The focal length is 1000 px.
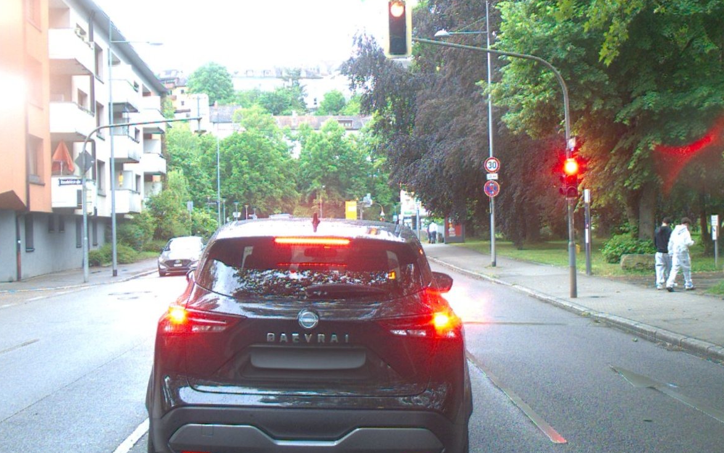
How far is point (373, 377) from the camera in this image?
5.07 m

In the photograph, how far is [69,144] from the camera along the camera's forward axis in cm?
4315

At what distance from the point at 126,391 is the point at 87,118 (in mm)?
32937

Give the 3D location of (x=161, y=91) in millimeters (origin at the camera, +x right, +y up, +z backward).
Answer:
(-15059, 9666, -74766)

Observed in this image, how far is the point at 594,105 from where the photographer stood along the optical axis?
3253cm

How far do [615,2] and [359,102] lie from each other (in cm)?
4925

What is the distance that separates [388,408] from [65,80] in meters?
40.9

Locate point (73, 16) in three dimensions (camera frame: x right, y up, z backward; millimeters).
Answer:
(-12609, 8727, -43387)

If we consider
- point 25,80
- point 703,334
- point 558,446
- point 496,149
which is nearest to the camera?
point 558,446

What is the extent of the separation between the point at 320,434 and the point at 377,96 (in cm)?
5899

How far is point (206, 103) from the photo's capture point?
1395 inches

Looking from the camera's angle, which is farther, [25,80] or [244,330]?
[25,80]

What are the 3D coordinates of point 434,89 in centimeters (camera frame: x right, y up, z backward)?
(403, 729, -5558)

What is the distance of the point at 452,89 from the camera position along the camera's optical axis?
58.0 m

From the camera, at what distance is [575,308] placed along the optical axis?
2098cm

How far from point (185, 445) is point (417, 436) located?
118 cm

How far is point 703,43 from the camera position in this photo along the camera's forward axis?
3117cm

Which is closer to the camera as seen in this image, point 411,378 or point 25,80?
point 411,378

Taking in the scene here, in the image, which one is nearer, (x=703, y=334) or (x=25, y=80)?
(x=703, y=334)

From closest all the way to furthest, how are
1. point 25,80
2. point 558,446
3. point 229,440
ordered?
point 229,440
point 558,446
point 25,80

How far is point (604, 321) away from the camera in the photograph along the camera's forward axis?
18.2 m

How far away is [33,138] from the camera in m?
37.1

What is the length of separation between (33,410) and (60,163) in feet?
106
